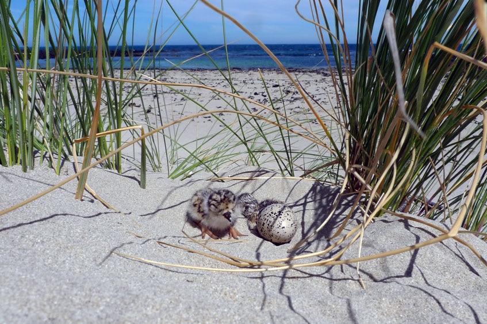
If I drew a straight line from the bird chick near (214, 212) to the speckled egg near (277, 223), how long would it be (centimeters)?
6.3 cm
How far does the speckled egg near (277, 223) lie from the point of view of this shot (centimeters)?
47.1 cm
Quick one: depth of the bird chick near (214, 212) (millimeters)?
498 mm
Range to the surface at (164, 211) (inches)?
19.8 in
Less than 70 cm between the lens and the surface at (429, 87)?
yes
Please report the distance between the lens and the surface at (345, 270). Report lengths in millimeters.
399 mm
